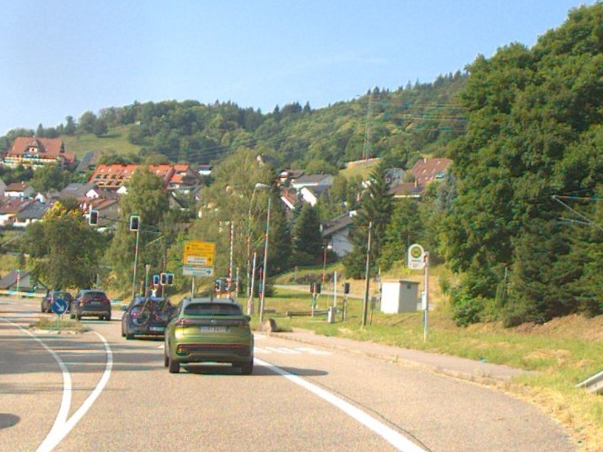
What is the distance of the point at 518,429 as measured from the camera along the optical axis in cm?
1677

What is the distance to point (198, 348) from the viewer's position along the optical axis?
2598 centimetres

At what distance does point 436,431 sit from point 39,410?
220 inches

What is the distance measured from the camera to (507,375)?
26.8 metres

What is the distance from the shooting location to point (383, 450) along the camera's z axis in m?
13.9

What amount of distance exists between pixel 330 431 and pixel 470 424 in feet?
8.11

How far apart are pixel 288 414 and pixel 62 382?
269 inches

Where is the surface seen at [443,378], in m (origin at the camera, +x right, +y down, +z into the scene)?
(2.90, 2.97, 27.21)

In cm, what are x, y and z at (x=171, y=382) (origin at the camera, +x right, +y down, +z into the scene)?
(-235, 270, 2398)

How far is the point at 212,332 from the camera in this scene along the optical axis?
26.1 meters

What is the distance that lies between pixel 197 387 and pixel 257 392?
1.69 meters

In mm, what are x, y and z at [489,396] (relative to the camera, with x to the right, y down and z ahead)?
(3151, 2730, 22336)

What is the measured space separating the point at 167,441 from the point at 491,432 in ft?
13.4

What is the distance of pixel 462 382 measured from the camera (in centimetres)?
2574

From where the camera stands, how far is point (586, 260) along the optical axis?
7814 cm

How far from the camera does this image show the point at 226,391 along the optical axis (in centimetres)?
2201

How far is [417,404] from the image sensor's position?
65.8 feet
